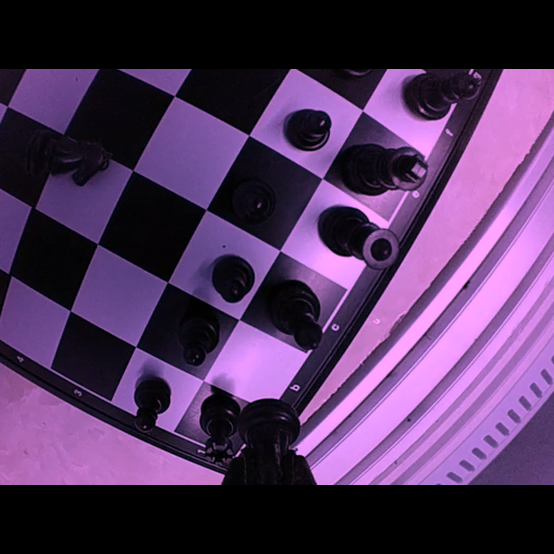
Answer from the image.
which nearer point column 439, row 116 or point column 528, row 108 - Point column 439, row 116.
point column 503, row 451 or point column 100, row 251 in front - Point column 100, row 251.
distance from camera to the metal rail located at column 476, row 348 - 18.5 cm.
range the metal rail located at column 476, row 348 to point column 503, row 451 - 9.2 cm.
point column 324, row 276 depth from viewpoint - 14.9 cm.
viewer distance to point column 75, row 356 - 14.6 cm.
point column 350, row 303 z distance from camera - 15.3 cm.
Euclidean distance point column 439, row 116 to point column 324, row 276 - 7.9 cm.
